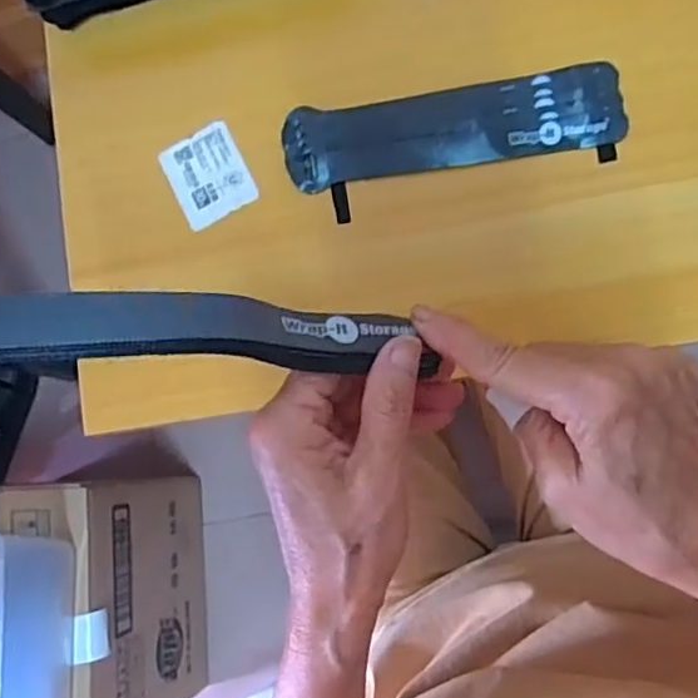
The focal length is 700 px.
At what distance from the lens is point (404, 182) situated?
0.442 meters

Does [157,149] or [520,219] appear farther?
[157,149]

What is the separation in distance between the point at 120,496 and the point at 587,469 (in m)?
0.612

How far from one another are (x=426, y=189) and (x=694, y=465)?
0.255 m

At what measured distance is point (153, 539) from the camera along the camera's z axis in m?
0.810

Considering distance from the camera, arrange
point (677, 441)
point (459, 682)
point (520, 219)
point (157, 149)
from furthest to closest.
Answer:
point (157, 149) → point (520, 219) → point (459, 682) → point (677, 441)

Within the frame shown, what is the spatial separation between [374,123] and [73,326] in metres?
0.264

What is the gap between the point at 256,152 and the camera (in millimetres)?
459

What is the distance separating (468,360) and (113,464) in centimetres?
95.1

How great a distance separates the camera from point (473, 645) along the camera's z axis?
366 mm

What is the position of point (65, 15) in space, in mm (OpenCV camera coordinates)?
(-187, -219, 492)

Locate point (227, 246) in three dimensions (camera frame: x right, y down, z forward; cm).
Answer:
(-7.6, -6.3, 45.0)

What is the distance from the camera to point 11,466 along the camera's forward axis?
40.17 inches

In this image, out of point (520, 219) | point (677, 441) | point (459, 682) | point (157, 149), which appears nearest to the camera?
point (677, 441)

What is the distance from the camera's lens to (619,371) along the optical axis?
237mm

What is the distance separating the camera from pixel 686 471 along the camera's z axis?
0.235 m

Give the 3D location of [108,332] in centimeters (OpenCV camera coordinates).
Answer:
(-8.4, -0.5, 25.1)

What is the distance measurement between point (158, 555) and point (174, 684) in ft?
0.530

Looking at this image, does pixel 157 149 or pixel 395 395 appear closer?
pixel 395 395

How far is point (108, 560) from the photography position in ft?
2.342

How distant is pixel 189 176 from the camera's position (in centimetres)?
46.8

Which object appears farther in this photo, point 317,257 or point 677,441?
point 317,257

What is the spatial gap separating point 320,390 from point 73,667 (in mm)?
544
